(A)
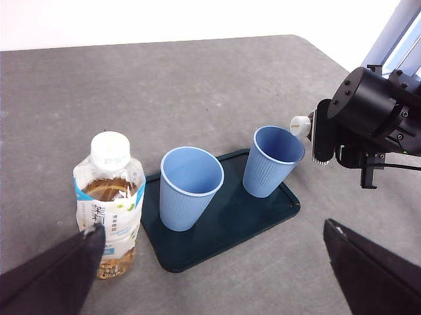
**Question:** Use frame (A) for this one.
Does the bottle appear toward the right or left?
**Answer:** left

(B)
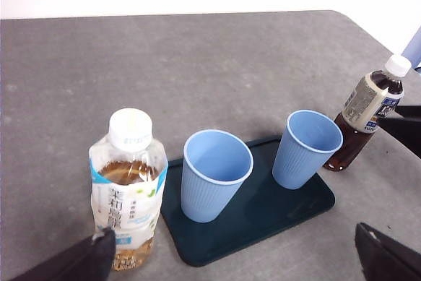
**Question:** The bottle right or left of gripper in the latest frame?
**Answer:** left

